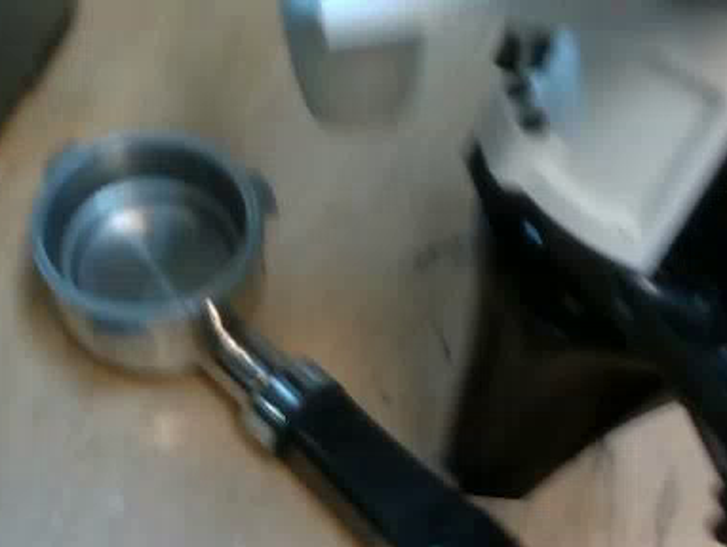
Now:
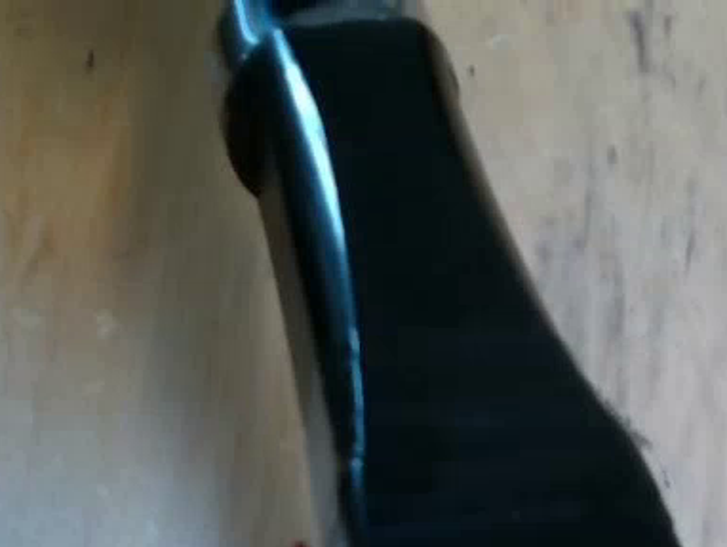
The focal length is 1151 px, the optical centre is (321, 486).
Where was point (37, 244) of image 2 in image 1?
[86, 443]
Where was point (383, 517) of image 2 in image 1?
moved
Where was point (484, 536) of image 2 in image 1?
moved
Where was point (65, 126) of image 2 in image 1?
[125, 371]
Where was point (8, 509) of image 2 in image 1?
out of view
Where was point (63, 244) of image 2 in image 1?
[103, 447]
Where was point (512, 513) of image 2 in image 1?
moved
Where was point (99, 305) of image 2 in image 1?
[116, 492]
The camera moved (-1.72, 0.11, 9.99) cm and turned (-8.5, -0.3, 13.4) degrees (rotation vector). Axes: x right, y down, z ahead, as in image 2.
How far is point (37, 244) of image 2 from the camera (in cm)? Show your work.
In image 1: (86, 443)
Lens distortion: small
With the camera's turn undone = (86, 443) rotated by (8.5, 0.3, -13.4) degrees = (66, 328)
Parallax in y = 328 - 244 = 84 px
Pixels from centre = 328 - 486 = -158 px
Depth = (focal length × move down - pixels from centre × move ahead) / parallax = (1151 × 0.11 - (-158) × 9.99) / 84 = (126.61 - (-1578.42)) / 84 = 1705.03 / 84 = 20.3 cm
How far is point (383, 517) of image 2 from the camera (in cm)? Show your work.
In image 1: it moved, so can't triangulate
Depth ≈ 9.2 cm
